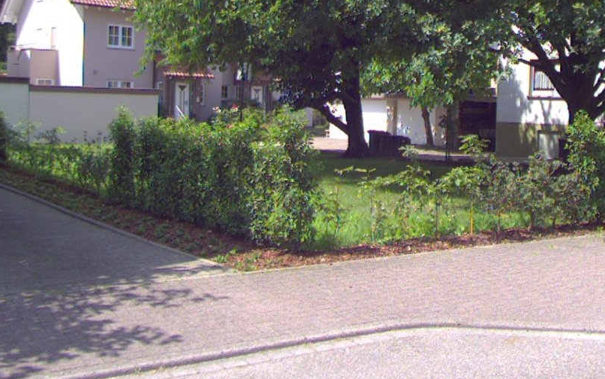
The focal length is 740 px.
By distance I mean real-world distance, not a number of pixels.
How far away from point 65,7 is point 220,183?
108ft

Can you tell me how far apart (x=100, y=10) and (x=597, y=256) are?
3408 centimetres

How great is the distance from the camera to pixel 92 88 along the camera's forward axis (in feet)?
102

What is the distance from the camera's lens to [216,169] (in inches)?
346

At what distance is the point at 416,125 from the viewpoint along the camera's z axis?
39525 mm

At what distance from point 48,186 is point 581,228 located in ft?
28.3

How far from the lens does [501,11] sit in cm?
1104

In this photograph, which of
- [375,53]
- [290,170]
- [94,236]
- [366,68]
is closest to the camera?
[290,170]

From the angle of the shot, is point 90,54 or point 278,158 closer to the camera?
point 278,158

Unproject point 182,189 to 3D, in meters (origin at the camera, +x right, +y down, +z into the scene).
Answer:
(-1.49, -0.01, 9.32)

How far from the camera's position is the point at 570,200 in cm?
976

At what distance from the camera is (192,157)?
9.15m

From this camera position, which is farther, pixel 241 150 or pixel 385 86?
pixel 385 86

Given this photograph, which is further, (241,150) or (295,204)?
(241,150)

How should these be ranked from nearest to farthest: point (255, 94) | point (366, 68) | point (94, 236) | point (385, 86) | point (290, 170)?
point (290, 170), point (94, 236), point (366, 68), point (385, 86), point (255, 94)

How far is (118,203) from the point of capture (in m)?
10.7

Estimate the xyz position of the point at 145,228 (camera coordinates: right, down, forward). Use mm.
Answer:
(-1802, 421, 8663)

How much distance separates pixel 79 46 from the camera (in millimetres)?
37125

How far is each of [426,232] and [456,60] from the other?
4.18m

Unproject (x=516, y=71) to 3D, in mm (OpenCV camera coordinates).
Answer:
(8084, -4245, 27318)

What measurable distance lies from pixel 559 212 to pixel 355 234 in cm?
308

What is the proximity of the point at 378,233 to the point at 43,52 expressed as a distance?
35.3 metres

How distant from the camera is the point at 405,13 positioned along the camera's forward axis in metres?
11.9
